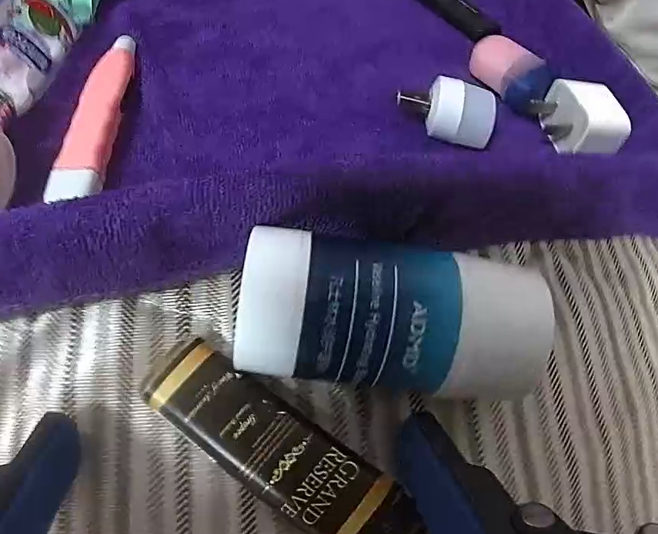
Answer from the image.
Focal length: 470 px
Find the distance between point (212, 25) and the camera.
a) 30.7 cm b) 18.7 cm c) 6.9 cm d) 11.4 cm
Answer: b
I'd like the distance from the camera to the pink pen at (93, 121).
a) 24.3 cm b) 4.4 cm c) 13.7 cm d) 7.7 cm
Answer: c
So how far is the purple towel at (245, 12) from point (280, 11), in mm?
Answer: 17 mm
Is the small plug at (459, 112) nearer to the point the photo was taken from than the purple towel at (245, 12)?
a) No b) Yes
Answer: b
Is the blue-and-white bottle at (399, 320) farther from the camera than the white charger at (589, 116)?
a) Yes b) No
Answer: b
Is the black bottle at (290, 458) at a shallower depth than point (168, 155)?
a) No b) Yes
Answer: b
